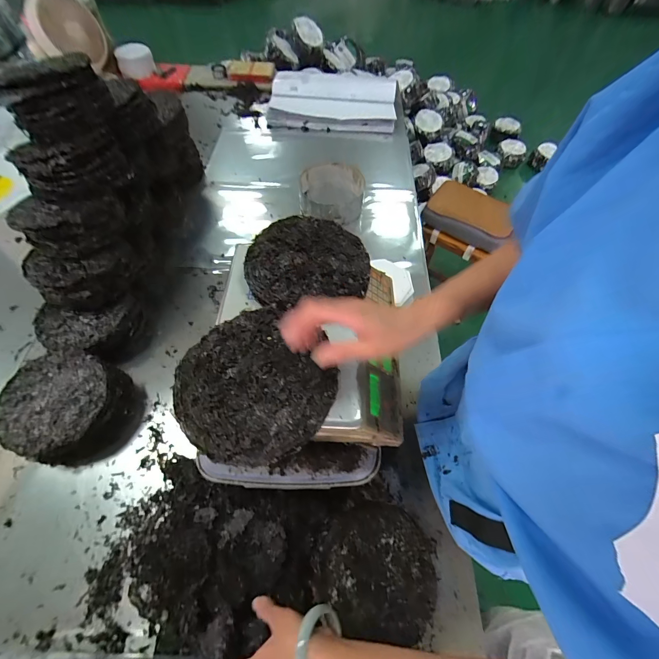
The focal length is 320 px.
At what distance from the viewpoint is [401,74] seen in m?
1.793

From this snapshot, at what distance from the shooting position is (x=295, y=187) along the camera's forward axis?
106.6cm

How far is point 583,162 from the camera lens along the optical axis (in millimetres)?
239

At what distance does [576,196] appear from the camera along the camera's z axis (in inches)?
9.85

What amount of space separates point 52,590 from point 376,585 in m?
0.549

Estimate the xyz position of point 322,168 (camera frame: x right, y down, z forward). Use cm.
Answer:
(-2.1, -52.3, 104.2)

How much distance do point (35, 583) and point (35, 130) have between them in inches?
33.85

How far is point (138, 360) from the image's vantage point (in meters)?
0.766

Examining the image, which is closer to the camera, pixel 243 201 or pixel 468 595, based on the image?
pixel 468 595

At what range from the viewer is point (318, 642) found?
353 mm

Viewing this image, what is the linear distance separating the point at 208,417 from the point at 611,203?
0.421m

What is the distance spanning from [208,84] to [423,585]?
6.093 feet

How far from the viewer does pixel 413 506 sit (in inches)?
24.25

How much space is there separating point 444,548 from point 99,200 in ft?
3.228

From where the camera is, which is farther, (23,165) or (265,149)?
(265,149)

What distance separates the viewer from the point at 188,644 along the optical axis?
50.0 cm

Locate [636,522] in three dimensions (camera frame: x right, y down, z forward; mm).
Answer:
(159, 100, 166)

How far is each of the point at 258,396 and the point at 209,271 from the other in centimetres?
61.5

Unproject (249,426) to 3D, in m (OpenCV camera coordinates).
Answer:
(-0.096, 0.116, 0.385)

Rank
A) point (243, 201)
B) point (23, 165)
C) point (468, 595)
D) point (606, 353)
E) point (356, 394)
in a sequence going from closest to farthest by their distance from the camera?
1. point (606, 353)
2. point (356, 394)
3. point (468, 595)
4. point (23, 165)
5. point (243, 201)

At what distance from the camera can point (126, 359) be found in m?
0.757

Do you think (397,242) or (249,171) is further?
(249,171)

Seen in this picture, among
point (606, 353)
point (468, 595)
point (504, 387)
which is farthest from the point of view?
point (468, 595)
